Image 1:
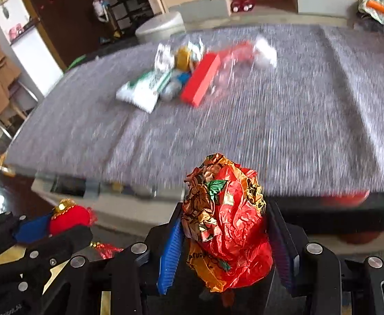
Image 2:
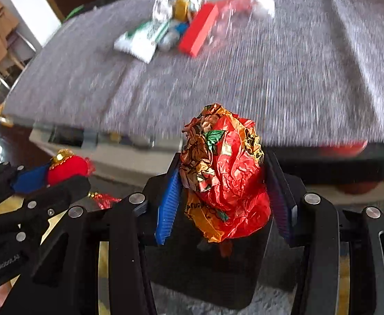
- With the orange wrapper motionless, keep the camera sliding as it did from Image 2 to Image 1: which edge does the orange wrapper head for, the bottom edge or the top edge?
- the bottom edge
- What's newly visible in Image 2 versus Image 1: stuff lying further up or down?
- down
